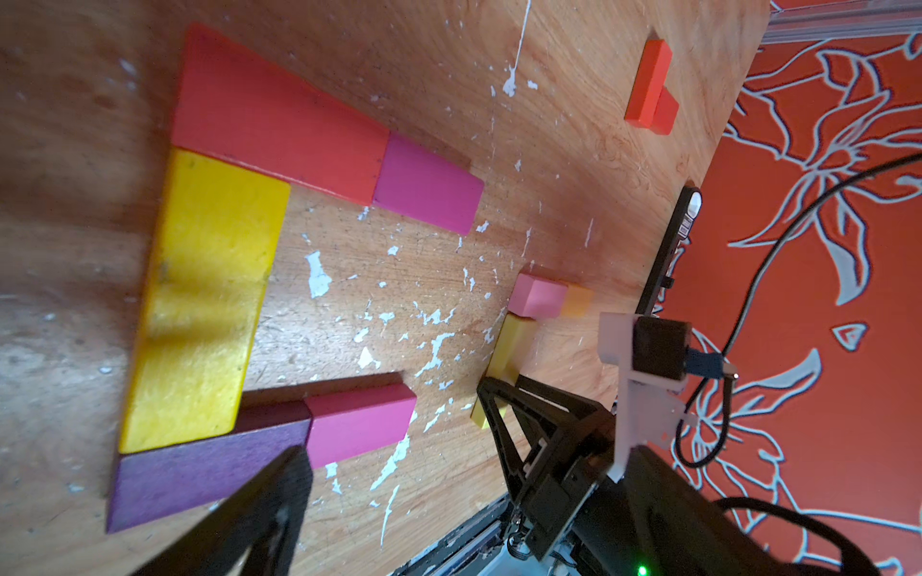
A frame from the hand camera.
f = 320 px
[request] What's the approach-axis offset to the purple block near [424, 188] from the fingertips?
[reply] 0.083m forward.
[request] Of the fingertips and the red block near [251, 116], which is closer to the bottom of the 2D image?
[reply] The fingertips are nearer the bottom of the 2D image than the red block near [251, 116].
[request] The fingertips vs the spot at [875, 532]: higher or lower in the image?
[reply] The fingertips are higher in the image.
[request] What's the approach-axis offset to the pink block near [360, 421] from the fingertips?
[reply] 0.052m forward.
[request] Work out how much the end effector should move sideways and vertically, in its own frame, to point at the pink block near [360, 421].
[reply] It's 0.053m left and 0.045m down.
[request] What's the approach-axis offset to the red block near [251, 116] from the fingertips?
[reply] 0.041m forward.
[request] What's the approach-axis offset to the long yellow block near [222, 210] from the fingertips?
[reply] 0.032m forward.
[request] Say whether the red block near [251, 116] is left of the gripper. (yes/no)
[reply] Yes
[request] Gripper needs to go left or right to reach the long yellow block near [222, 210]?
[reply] It's left for the long yellow block near [222, 210].
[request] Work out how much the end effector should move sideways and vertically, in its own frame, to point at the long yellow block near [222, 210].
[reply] It's 0.073m left and 0.061m up.
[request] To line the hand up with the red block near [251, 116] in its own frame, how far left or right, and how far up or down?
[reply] Go 0.063m left and 0.085m up.
